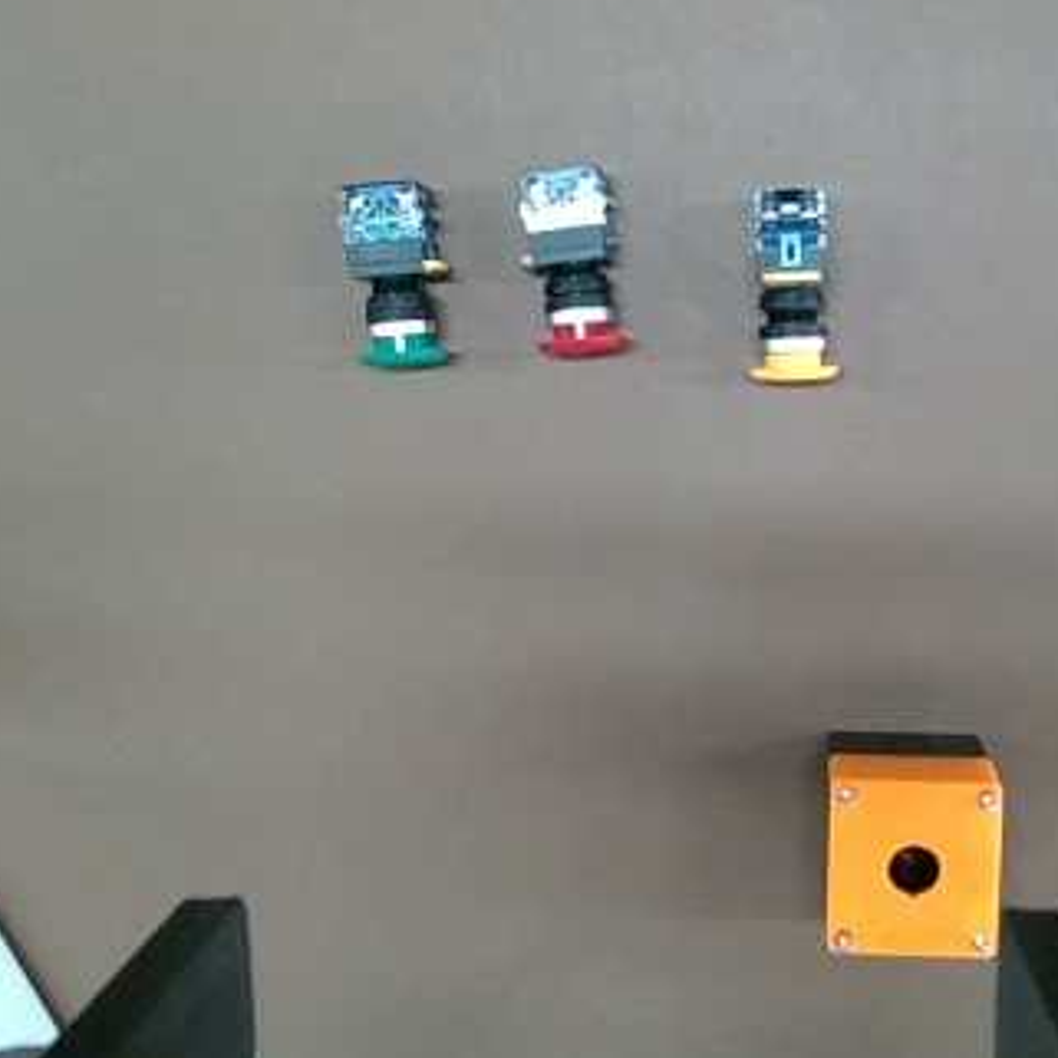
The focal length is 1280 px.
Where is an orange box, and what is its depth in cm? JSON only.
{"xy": [914, 799], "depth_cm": 53.4}
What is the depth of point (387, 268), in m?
0.546
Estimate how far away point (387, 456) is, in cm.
58.7
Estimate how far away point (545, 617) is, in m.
0.594
